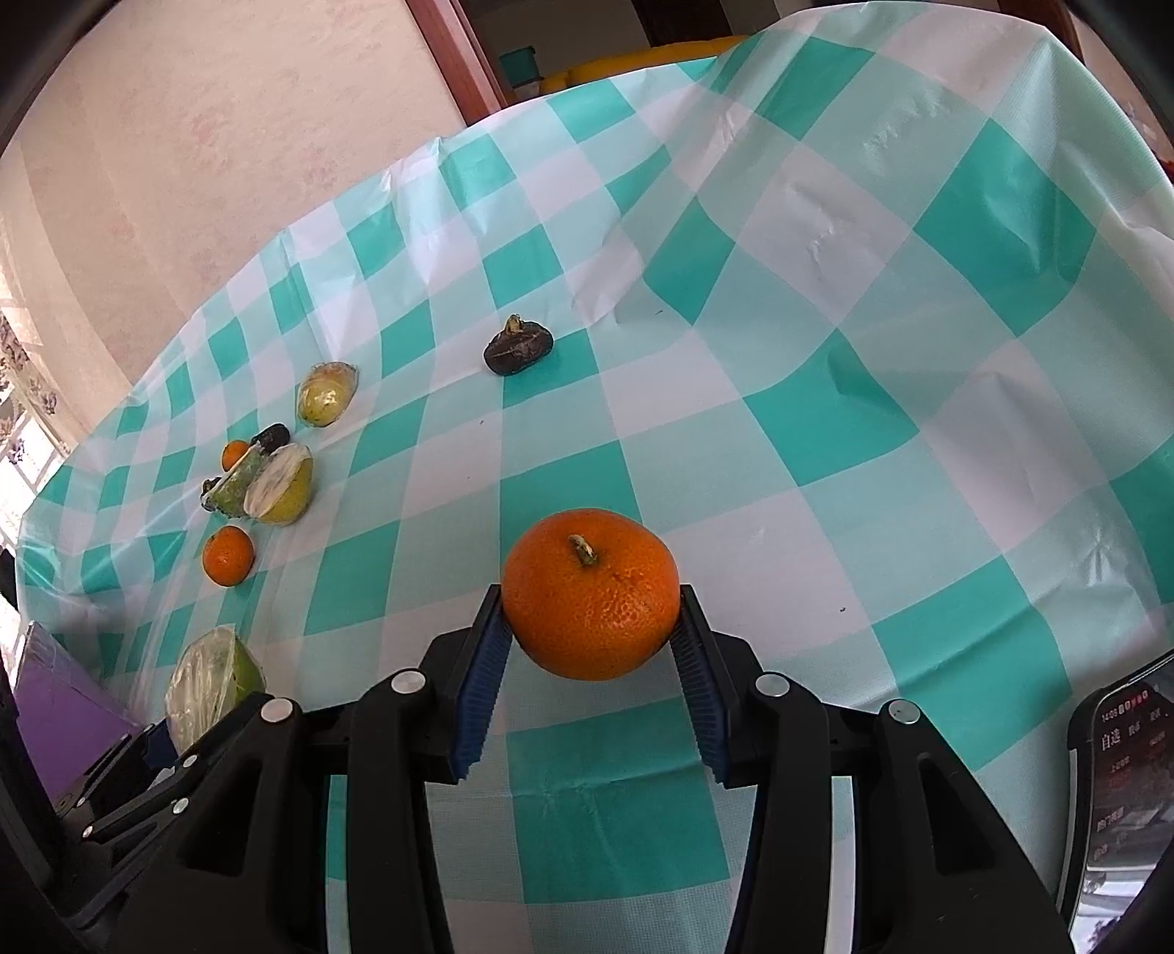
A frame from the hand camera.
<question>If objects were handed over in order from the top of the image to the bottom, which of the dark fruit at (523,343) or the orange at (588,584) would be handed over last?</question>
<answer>the orange</answer>
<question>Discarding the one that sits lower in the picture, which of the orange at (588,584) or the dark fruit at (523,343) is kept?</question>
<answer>the dark fruit</answer>
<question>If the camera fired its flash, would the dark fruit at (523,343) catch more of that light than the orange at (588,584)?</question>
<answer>no</answer>
